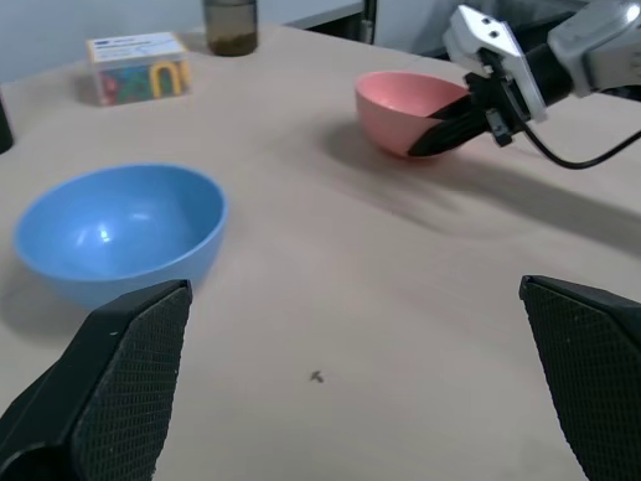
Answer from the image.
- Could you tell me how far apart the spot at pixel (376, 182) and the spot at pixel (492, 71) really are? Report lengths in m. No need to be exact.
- About 0.14 metres.
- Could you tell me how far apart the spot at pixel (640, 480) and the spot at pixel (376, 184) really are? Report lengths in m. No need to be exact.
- About 0.40 metres.
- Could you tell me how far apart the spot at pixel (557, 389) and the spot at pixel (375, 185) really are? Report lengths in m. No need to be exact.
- About 0.37 metres.
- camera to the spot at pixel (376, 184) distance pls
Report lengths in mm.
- Around 456 millimetres.
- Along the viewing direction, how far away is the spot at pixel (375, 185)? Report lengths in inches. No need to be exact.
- The depth is 18 inches.
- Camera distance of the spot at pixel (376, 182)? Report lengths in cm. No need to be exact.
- It's roughly 46 centimetres from the lens.
